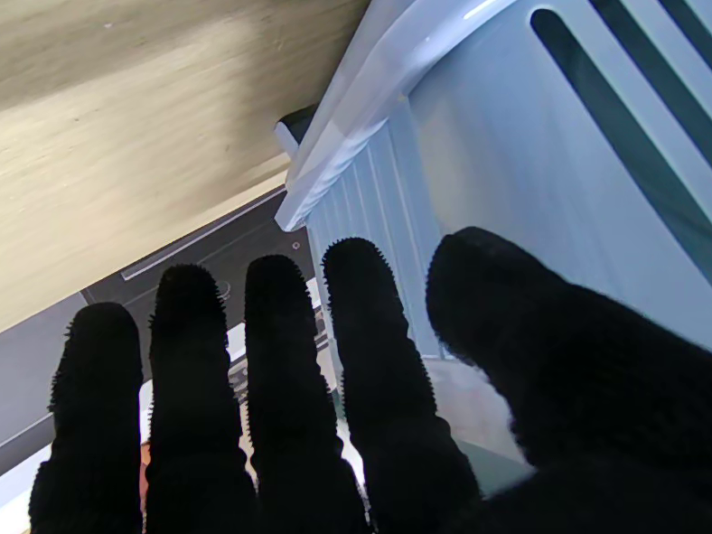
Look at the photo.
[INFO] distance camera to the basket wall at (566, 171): 14.4 cm
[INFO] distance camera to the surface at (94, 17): 14.9 cm
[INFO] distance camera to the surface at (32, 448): 44.4 cm
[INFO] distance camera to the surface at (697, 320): 13.8 cm
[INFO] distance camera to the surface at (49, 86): 16.3 cm
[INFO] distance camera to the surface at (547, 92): 14.5 cm
